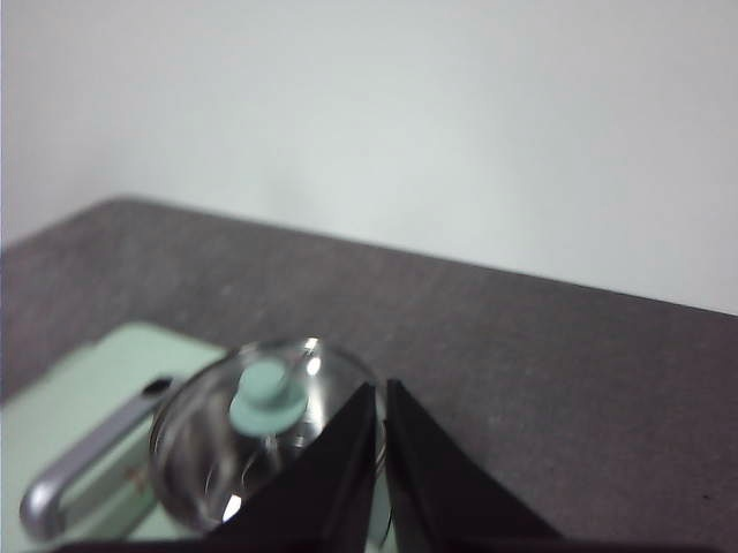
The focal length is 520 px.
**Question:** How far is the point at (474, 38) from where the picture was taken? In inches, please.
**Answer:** I'd say 24 inches.

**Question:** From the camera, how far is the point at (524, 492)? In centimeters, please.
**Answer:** It's roughly 45 centimeters from the lens.

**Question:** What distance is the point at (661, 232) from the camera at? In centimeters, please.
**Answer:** Somewhere near 63 centimeters.

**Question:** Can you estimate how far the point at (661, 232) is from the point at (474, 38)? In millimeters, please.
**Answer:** Estimated: 320 millimeters.

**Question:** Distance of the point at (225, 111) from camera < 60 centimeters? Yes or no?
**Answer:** no

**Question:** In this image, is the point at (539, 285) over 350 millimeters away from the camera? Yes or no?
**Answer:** yes

